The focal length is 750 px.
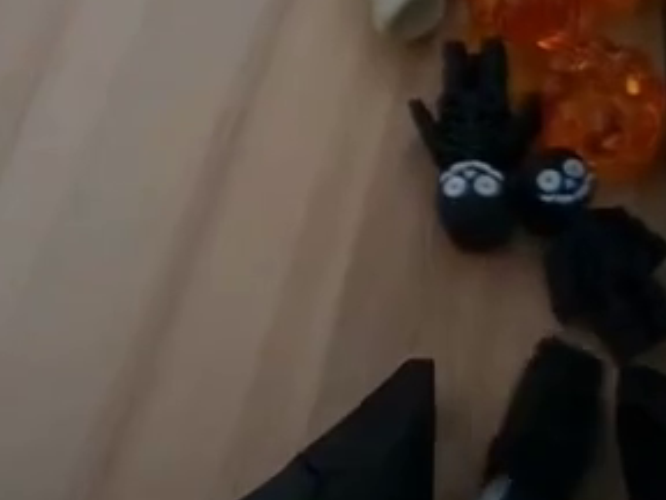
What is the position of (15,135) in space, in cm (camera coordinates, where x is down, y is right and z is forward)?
(-1.7, -4.7, 12.6)

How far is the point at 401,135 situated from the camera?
12.3 centimetres

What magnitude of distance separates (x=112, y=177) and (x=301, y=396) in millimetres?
45

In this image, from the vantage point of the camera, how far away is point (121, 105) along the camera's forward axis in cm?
12.8

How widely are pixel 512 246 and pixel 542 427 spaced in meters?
0.029

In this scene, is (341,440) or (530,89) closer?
(341,440)

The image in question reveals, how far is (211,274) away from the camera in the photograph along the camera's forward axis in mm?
116

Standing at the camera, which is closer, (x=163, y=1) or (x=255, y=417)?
(x=255, y=417)

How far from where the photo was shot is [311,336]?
0.365ft

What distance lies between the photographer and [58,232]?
119mm

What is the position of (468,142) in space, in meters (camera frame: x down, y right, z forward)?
(-0.016, 0.021, 0.113)

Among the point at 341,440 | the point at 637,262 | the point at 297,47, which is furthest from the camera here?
the point at 297,47

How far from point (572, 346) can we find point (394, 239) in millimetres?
32

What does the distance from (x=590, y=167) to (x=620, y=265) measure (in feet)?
0.054

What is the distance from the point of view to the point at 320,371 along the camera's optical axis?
109mm

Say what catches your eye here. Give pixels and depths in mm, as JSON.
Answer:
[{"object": "small black toy trinket", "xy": [535, 457], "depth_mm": 97}]

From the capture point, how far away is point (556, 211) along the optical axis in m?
0.108

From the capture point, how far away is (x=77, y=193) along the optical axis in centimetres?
12.2
